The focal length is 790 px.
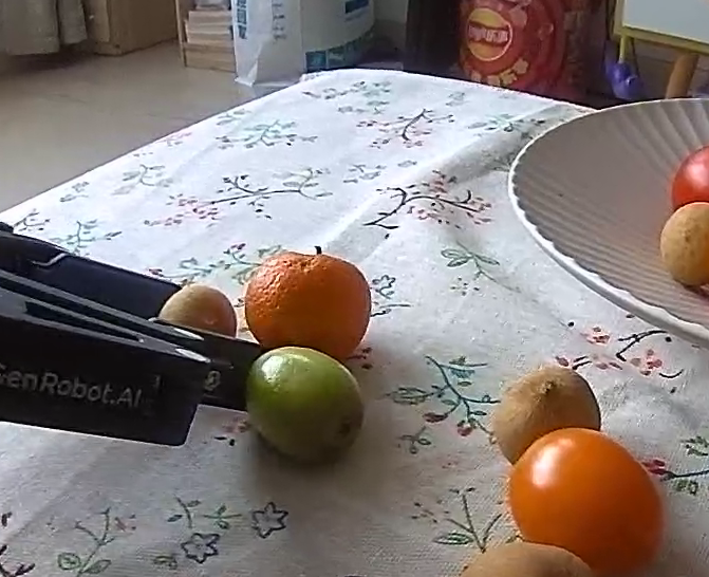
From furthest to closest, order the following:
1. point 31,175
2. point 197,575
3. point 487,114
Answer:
point 31,175 → point 487,114 → point 197,575

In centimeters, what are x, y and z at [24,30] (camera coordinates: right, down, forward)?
(-98.8, -77.4, 208.6)

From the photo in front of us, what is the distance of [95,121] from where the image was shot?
164.0cm

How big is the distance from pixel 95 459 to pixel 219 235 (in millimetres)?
131

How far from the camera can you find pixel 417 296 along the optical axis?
26.4cm

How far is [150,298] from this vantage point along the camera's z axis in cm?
23.7

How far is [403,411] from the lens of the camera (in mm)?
216

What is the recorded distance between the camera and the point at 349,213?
32.5cm

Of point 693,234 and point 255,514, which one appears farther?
point 693,234

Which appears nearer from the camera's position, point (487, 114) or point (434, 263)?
point (434, 263)

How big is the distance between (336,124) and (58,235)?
0.161 meters

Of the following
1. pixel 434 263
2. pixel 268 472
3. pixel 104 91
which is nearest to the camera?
pixel 268 472

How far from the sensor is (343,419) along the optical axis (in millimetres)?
196

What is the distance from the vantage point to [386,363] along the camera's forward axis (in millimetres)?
238

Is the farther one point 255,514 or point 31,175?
point 31,175

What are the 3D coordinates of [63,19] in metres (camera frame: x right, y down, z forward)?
(-0.867, -0.794, 2.096)

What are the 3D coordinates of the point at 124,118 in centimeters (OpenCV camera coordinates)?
(-50.1, -37.0, 161.9)

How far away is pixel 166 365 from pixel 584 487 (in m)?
0.089

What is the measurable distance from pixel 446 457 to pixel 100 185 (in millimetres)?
264

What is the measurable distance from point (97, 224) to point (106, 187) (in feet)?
0.146

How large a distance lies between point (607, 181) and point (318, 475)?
0.151 meters

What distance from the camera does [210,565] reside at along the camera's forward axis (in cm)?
17.5

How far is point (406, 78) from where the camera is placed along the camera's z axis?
1.591 ft
